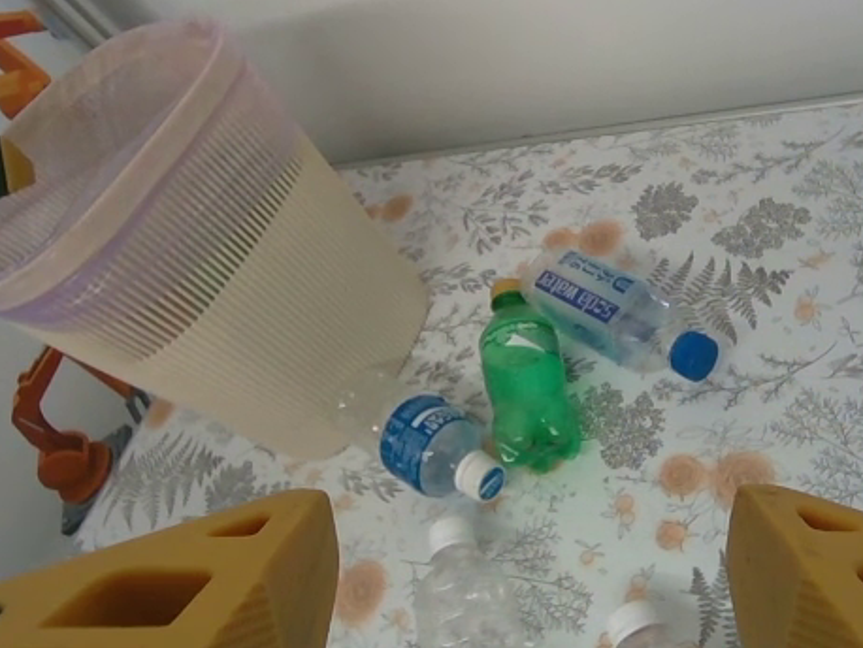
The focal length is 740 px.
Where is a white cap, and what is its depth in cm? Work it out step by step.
Position in the image: (477, 473)
Edge pixels: (459, 463), (500, 490)
Size in the image = sqrt((500 - 459)**2 + (490 - 463)**2) = 49 px
Actual size ~ 3.4 cm
Depth = focal length * actual size / size in the image = 740 * 3.4 / 49 = 51.3 cm
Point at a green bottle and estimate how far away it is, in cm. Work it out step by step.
Position in the image: (536, 426)
Edge pixels: (486, 385), (565, 365)
Size in the image = sqrt((565 - 486)**2 + (385 - 365)**2) = 81 px
Actual size ~ 6.0 cm
Depth = focal length * actual size / size in the image = 740 * 6.0 / 81 = 54.8 cm
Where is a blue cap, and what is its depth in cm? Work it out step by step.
Position in the image: (696, 351)
Edge pixels: (683, 375), (704, 334)
Size in the image = sqrt((704 - 683)**2 + (375 - 334)**2) = 46 px
Actual size ~ 3.0 cm
Depth = focal length * actual size / size in the image = 740 * 3.0 / 46 = 48.3 cm
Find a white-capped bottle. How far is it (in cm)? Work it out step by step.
Position in the image: (426, 443)
Edge pixels: (394, 475), (449, 404)
Size in the image = sqrt((449 - 394)**2 + (475 - 404)**2) = 90 px
Actual size ~ 6.4 cm
Depth = focal length * actual size / size in the image = 740 * 6.4 / 90 = 52.6 cm
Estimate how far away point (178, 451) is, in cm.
73.5
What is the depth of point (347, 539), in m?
0.579
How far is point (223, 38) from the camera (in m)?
0.494
